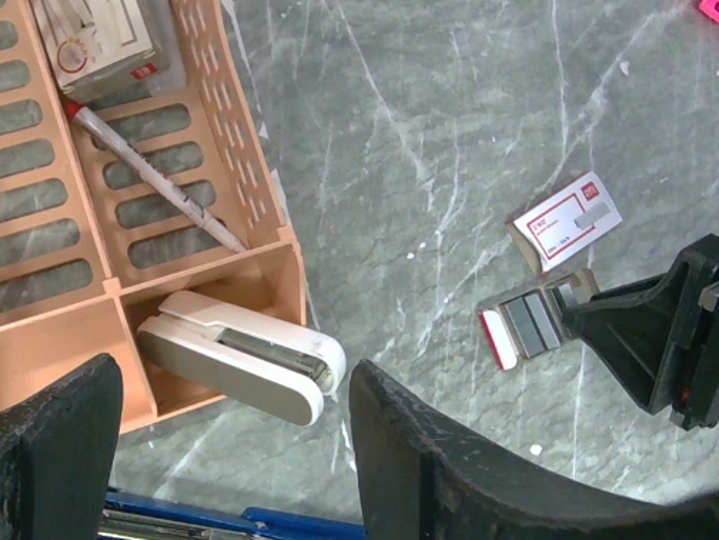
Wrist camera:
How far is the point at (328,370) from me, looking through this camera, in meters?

About 0.288 meters

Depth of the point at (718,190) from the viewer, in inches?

About 18.6 inches

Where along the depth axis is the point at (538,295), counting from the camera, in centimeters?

About 40.9 centimeters

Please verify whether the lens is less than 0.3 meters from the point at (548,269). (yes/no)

No

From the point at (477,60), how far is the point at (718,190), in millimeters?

About 196 millimeters

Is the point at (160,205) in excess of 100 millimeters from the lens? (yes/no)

Yes

